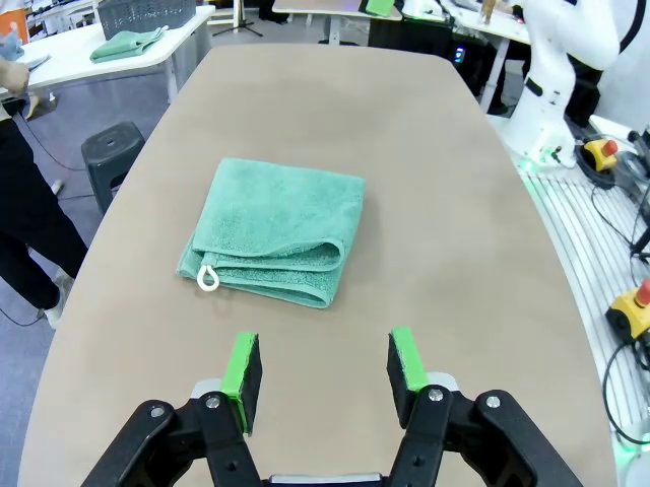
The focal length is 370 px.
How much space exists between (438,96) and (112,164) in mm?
1210

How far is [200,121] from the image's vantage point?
1.875ft

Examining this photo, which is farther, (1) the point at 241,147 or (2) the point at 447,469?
(1) the point at 241,147

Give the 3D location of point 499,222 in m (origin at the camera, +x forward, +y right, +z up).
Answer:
(0.454, 0.234, 0.037)

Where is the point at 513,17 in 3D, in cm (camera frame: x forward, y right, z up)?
(170.9, 115.2, 141.4)

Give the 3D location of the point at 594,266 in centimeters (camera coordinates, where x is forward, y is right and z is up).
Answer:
(60.2, 54.6, -3.2)

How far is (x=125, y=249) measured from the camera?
39.5 centimetres

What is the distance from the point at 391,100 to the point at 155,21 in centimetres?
82.2

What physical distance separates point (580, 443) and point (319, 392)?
0.274 metres

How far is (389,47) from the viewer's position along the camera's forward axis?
1.712 m

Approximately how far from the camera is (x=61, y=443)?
0.812 feet

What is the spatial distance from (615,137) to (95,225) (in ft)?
7.259

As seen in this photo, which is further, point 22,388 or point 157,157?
point 22,388

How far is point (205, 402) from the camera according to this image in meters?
0.098

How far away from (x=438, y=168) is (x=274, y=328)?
0.336 meters

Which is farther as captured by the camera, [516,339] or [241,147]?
[241,147]

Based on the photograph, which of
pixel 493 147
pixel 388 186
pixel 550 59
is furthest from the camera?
pixel 550 59

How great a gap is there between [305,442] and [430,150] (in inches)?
17.68

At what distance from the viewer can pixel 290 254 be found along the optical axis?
0.375m

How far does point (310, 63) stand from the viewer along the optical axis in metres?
0.733

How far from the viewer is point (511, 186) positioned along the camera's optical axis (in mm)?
505

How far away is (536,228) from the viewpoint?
1.480 ft

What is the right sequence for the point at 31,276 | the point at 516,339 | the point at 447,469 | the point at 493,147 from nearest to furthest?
the point at 447,469, the point at 516,339, the point at 493,147, the point at 31,276
